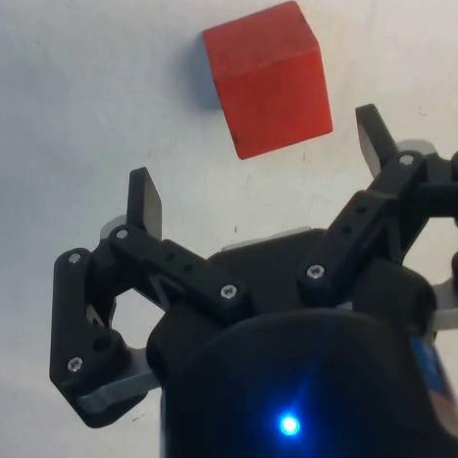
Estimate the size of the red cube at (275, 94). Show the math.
Real span ≈ 6.8 cm
Endpoints: (250, 15), (291, 144)
Span in pixels = √((291 - 250)² + (144 - 15)²) = 135 px
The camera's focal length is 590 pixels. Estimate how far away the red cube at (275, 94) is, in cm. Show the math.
Depth = focal length · real span / span in pixels = 590 · 6.8 / 135 = 29.7 cm
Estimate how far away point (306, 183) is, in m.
0.385
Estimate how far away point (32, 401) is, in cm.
53.1
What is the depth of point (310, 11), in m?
0.306
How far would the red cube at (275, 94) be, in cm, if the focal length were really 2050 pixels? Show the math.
Depth = focal length · real span / span in pixels = 2050 · 6.8 / 135 = 103.3 cm
